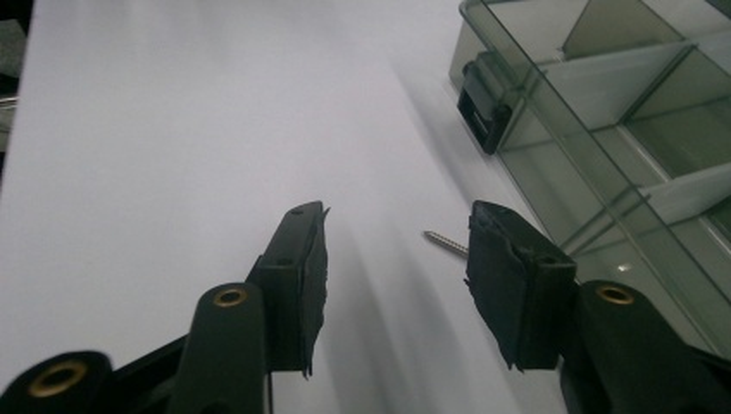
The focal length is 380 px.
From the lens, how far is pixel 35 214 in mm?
130

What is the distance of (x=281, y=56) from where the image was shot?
0.591 ft

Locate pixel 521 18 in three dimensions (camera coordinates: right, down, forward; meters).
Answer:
(0.066, -0.079, 0.156)

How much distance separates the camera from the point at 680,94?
137 millimetres

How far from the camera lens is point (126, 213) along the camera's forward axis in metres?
0.132

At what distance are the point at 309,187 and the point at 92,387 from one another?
0.099 meters

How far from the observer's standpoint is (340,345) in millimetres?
113

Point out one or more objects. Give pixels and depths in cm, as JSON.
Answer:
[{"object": "box wall", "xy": [552, 130], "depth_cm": 11.4}, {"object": "small metal screw", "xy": [445, 242], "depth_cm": 13.0}]

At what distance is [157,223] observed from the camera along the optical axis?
0.131 metres

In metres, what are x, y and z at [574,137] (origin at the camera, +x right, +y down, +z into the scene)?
(0.060, -0.020, 0.107)

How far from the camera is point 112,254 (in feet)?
0.407

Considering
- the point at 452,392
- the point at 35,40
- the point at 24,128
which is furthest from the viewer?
the point at 35,40

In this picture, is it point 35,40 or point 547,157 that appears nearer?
point 547,157

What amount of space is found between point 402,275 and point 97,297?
0.097 meters

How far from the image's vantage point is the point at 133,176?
0.140 metres

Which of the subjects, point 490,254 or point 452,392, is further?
point 452,392

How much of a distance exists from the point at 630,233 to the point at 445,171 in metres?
0.068

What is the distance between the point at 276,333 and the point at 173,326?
0.063 metres
